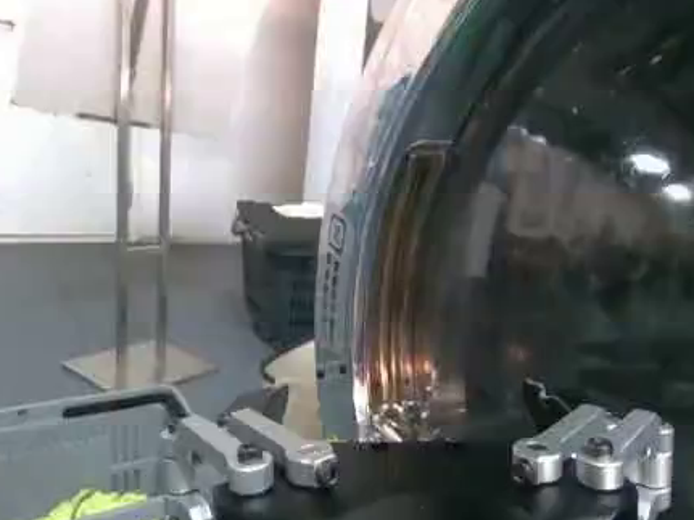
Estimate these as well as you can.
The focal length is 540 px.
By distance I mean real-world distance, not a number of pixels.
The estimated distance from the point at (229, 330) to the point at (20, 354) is 0.62 meters.
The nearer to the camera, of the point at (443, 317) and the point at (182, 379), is the point at (443, 317).
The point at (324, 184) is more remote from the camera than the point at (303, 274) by 0.37 meters.
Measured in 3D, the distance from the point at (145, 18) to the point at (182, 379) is 0.93 meters.
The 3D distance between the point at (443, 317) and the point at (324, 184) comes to 1.71 meters.
